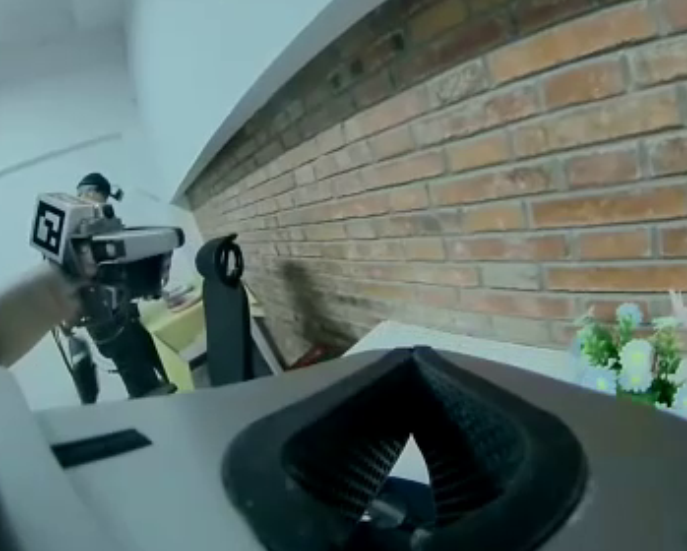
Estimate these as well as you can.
The z-distance from the camera to the spot at (262, 250) is 140.5 centimetres.
From the lens, the spot at (475, 109) is about 37.3 centimetres away.
The distance from the camera to the spot at (479, 244) is 49.7 centimetres.
